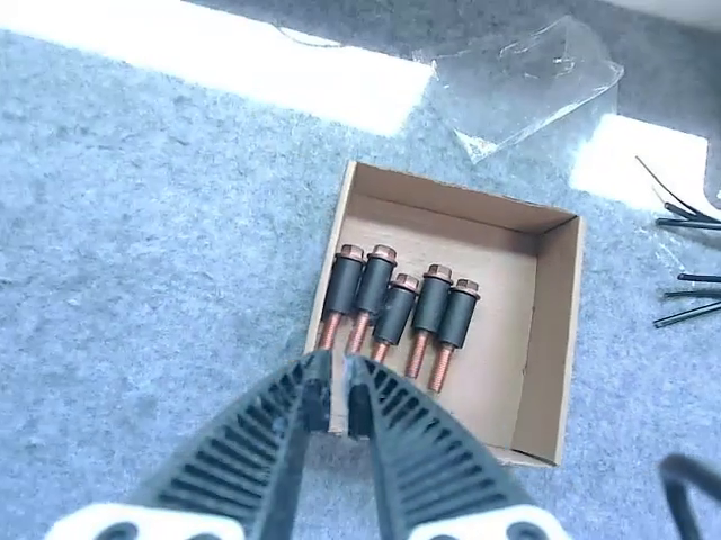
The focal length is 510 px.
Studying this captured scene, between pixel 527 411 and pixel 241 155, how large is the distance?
25.2cm

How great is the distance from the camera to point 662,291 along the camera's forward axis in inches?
14.60

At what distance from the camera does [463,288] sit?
0.326m

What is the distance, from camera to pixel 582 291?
1.185 ft

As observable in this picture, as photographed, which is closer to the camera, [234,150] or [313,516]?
[313,516]

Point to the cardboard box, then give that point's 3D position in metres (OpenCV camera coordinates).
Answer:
(558, 339), at (0.112, 0.041, 0.309)

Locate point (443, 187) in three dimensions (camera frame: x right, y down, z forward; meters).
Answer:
(0.043, -0.051, 0.312)

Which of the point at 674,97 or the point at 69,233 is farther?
the point at 674,97

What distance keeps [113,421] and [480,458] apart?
27.5cm

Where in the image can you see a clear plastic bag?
[524,73]

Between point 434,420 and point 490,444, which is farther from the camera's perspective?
point 490,444

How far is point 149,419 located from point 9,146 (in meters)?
0.193

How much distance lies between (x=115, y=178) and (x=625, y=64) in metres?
0.390

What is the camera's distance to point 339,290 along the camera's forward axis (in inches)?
12.43

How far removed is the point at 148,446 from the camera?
0.299 m

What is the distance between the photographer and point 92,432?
296 millimetres

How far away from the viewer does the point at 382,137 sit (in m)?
0.362

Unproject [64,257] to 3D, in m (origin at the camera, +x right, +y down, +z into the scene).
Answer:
(-0.189, -0.008, 0.313)

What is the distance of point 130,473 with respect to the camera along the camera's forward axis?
0.295 metres
